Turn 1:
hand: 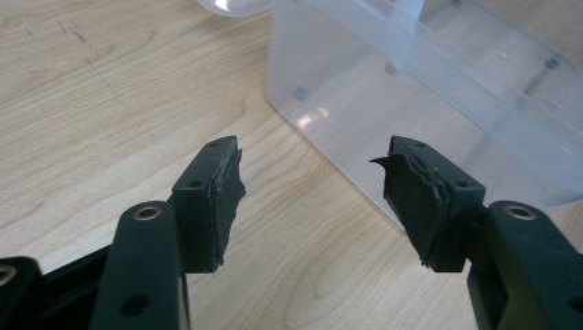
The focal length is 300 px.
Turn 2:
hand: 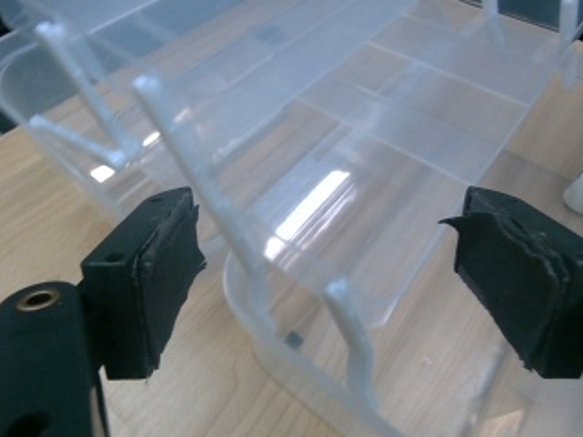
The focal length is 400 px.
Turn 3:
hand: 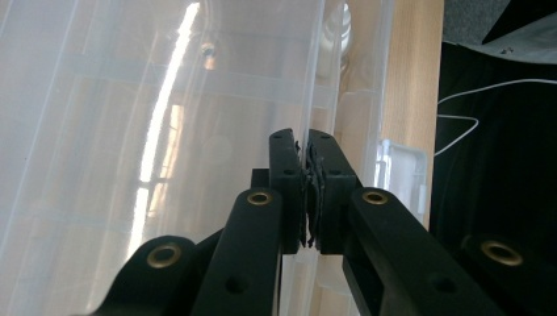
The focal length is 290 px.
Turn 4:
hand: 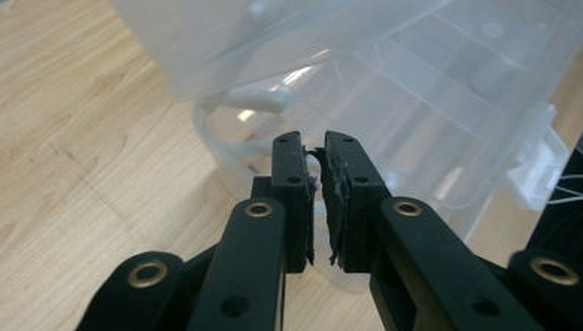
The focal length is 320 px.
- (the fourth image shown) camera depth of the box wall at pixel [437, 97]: 37 cm
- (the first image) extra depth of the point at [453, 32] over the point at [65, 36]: 9 cm
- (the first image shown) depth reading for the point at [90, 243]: 15 cm
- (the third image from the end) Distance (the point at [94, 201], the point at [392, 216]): 26 cm
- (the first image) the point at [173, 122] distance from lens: 20 cm
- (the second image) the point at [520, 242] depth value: 8 cm
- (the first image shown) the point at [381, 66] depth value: 13 cm
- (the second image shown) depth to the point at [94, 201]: 35 cm
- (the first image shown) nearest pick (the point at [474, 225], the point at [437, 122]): the point at [474, 225]
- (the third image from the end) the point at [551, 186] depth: 36 cm
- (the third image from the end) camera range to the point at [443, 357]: 27 cm
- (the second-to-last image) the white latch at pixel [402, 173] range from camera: 20 cm
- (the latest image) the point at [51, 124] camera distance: 31 cm
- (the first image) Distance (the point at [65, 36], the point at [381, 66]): 23 cm
